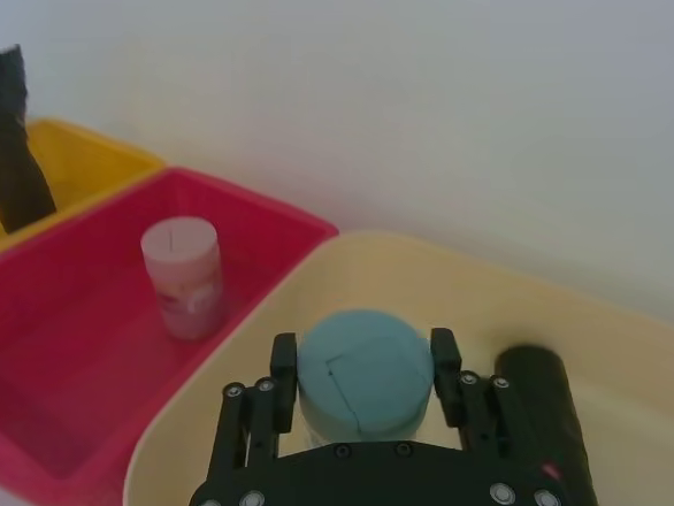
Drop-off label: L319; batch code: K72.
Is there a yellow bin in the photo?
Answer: Yes, there is a yellow bin.
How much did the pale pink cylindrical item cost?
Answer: The photo can't tell us what the pale pink cylindrical item cost.
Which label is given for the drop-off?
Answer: The drop-off label is L319.
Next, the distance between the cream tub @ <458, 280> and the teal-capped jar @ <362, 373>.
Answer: 7.4 inches
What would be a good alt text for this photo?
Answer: A black robotic gripper holds an item with a round blue-green top over a cream bin, beside red and yellow bins.
